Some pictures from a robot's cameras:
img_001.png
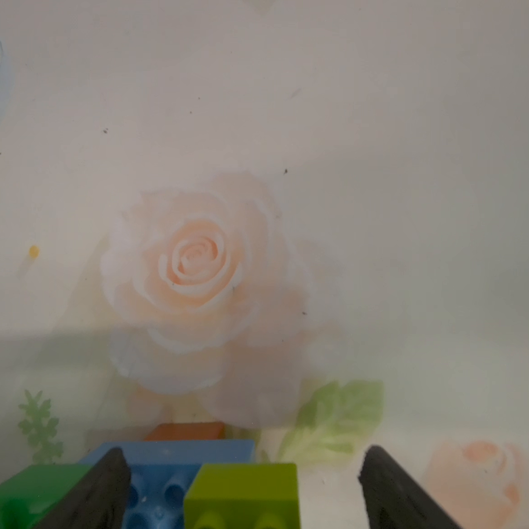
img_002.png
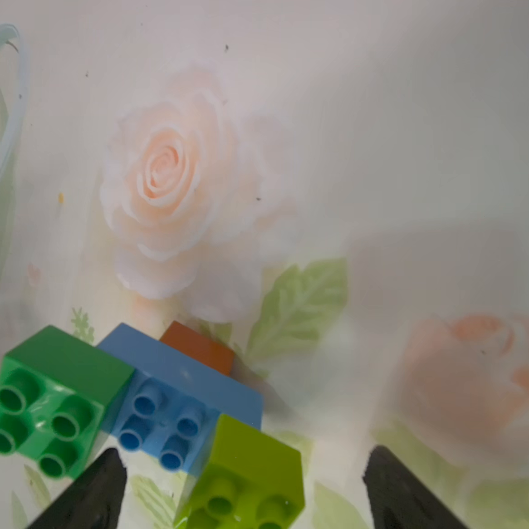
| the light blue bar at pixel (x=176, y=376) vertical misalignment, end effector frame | 1.1 cm up. |
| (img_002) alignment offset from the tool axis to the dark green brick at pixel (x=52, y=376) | 5.8 cm to the left, then 2.4 cm up. |
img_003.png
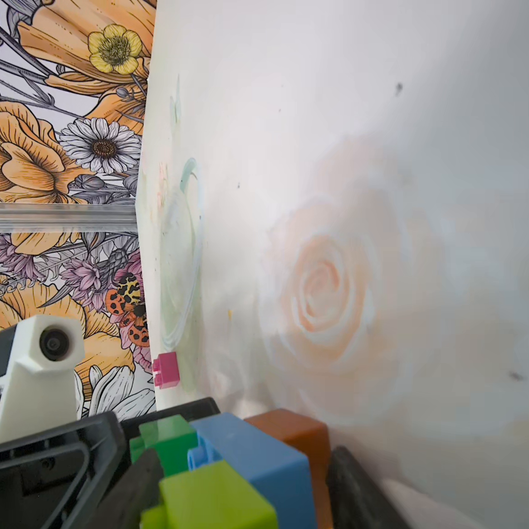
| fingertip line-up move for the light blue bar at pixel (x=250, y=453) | 0.1 cm to the right, then 0.4 cm up. |
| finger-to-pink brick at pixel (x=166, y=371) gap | 26.0 cm. |
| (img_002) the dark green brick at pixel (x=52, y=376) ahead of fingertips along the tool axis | 0.7 cm. |
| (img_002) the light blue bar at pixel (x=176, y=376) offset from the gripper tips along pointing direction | 2.2 cm. |
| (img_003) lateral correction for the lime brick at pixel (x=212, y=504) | 0.8 cm to the left. |
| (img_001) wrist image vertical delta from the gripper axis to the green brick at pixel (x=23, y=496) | 0.7 cm down. |
